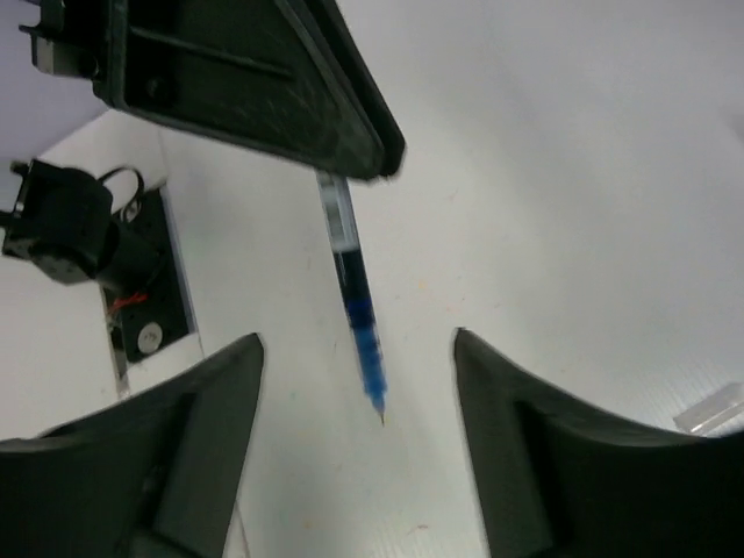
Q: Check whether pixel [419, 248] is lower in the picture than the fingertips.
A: No.
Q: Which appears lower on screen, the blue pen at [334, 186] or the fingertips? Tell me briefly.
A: The fingertips are lower in the 2D image.
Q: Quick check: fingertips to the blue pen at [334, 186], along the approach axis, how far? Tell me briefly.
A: Around 1.3 inches to go.
